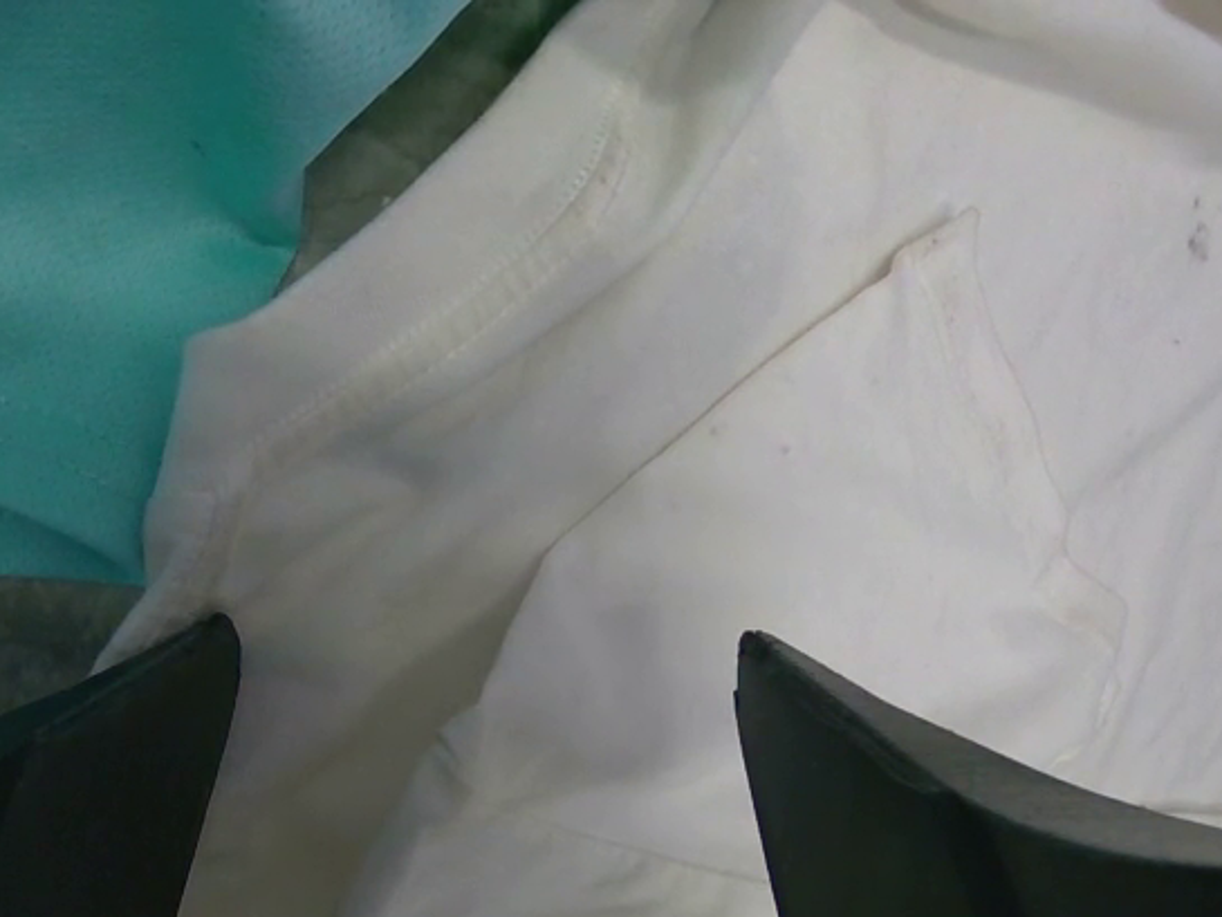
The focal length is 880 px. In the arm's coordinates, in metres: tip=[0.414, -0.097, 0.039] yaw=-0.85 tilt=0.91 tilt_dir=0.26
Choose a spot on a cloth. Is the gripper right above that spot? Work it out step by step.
Cloth: at (54, 189)
Where the gripper would land: (416, 621)
Offset right in the image: about -0.063 m
Offset up in the image: about 0.070 m
Image right, in the arm's axes = (cos(yaw), sin(yaw)) = (cos(-0.85), sin(-0.85)) = (0.660, -0.751)
Image up, in the arm's axes = (-sin(yaw), cos(yaw)) = (0.751, 0.660)
Move = offset right * image right + offset up * image up = -0.063 * (0.660, -0.751) + 0.070 * (0.751, 0.660) = (0.011, 0.094) m
Target = tip + move = (0.414, -0.097) + (0.011, 0.094) = (0.425, -0.003) m
Length of the move = sqrt(0.011^2 + 0.094^2) = 0.095 m
Lined up (within 0.02 m)? 0.095 >= 0.02, so no
